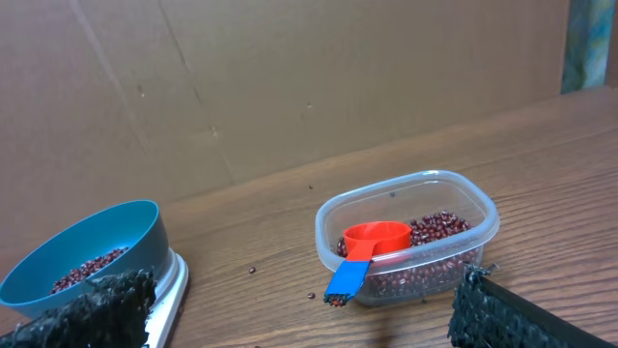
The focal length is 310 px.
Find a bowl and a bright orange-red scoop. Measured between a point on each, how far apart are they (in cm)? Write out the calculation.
Bowl: at (126, 225), depth ≈ 42.9 cm
Bright orange-red scoop: at (384, 243), depth ≈ 27.8 cm
Difference across the image ≈ 31.8 cm
Depth difference = 42.9 - 27.8 = 15.1 cm
Total distance = √(difference across the image² + depth difference²) = √(31.8² + 15.1²) = 35.2 cm
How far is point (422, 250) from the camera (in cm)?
24.6
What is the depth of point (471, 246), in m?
0.245
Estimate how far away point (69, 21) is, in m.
0.521
